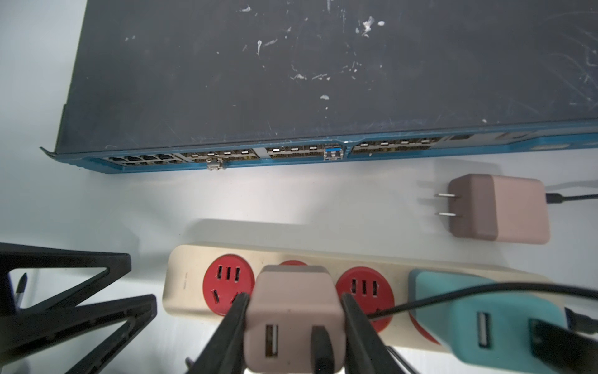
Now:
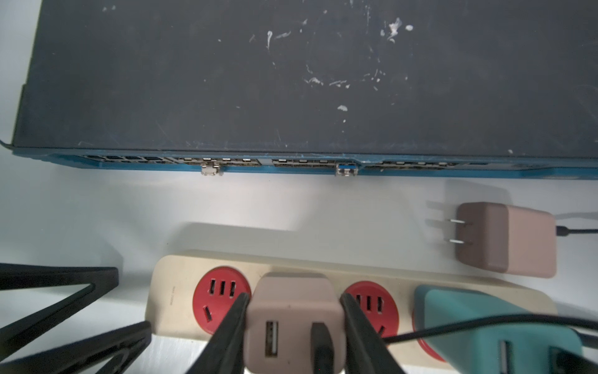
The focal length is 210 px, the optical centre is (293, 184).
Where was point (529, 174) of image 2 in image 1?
[517, 146]
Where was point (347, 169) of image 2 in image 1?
[333, 152]
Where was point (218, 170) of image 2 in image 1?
[221, 164]
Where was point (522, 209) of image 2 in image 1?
[509, 178]
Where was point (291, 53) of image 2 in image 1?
[278, 56]
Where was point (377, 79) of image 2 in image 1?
[355, 70]
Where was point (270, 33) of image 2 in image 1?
[260, 42]
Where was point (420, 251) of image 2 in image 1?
[414, 229]
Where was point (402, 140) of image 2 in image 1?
[380, 120]
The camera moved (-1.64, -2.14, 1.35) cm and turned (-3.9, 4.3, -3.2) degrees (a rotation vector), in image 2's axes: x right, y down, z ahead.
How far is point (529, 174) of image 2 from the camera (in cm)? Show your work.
In image 1: (517, 146)
Lens distortion: small
With the camera's turn undone = (517, 146) rotated by (3.9, -4.3, 3.2) degrees = (490, 146)
Disparity in x = 490 − 529 = -39 px
Pixels from centre = 490 − 293 = 197 px
Depth = (focal length × move right − pixels from centre × move ahead) / disparity = (210 × (-1.64) − 197 × 1.35) / (-39) = (-344.4 − 265.95) / (-39) = -610.35 / (-39) = 15.7 cm
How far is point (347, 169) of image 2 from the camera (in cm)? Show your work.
In image 1: (333, 152)
Lens distortion: small
With the camera's turn undone = (333, 152) rotated by (3.9, -4.3, 3.2) degrees = (319, 140)
Disparity in y = 140 − 169 = -29 px
Pixels from centre = 140 − 184 = -44 px
Depth = (focal length × move down − pixels from centre × move ahead) / disparity = (210 × (-2.14) − (-44) × 1.35) / (-29) = (-449.4 − (-59.4)) / (-29) = -390 / (-29) = 13.4 cm
